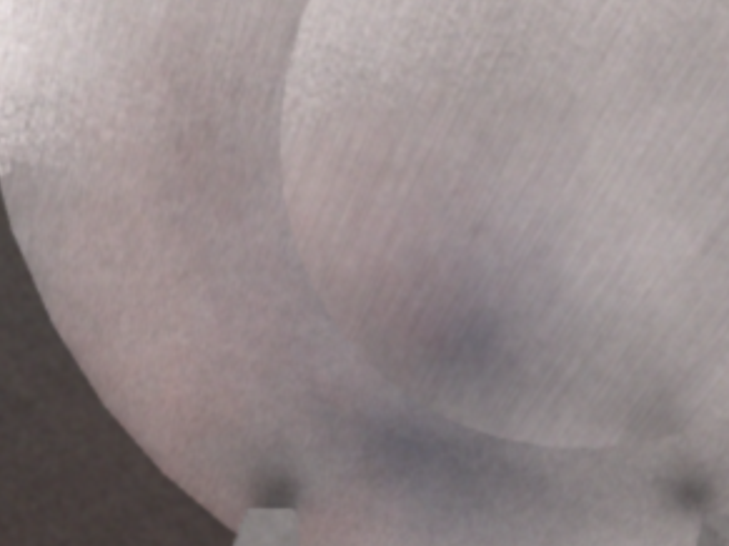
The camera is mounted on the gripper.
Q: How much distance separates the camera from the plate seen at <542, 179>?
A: 12.3 centimeters
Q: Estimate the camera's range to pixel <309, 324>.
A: 13.9 centimeters
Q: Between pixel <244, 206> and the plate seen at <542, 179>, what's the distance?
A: 6.7 centimeters
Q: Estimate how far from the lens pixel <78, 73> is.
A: 11.6 centimeters
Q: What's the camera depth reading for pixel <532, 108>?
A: 11.8 centimeters
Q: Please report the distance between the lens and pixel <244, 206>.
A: 13.0 centimeters
